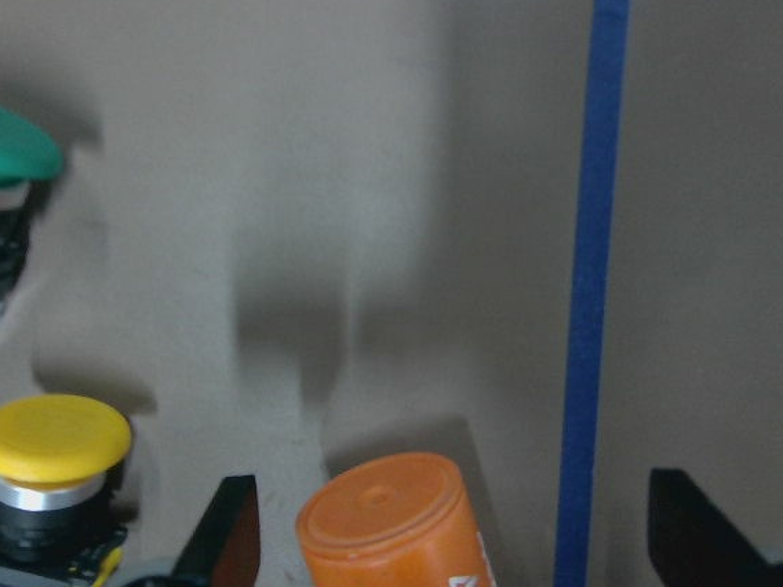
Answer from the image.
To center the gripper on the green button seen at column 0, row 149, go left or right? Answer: left
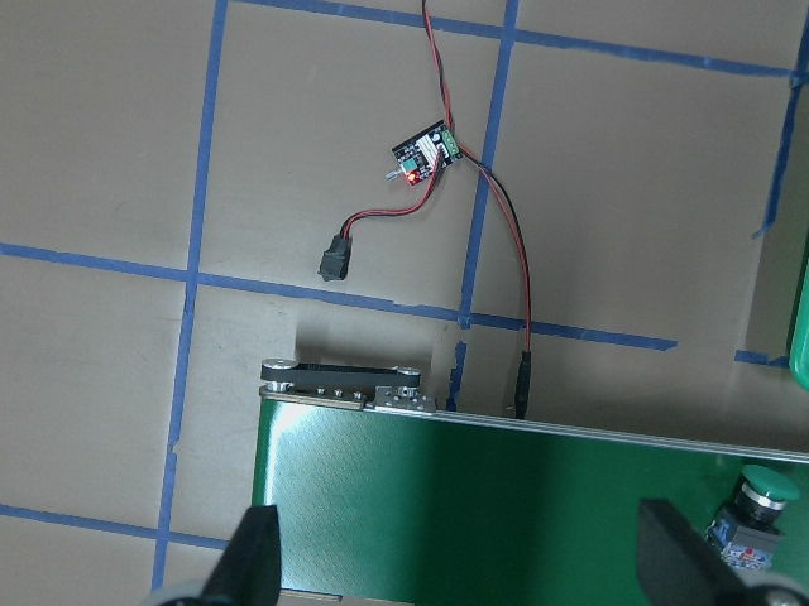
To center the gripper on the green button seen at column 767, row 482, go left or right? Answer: right
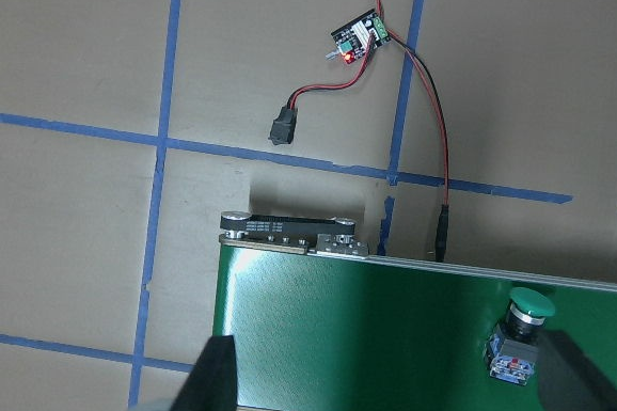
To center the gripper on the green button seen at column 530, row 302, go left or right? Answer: right
